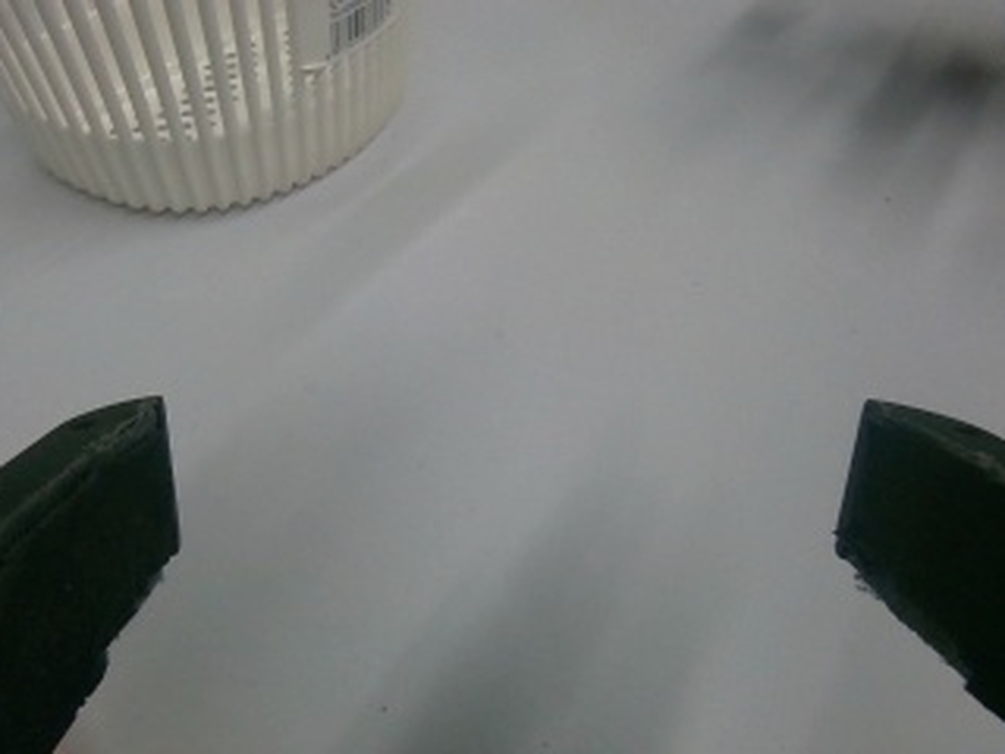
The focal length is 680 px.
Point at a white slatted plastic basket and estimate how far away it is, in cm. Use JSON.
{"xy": [174, 111], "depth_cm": 19.4}
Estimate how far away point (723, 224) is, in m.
0.252
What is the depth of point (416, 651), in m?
0.154
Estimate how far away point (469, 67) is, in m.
0.307
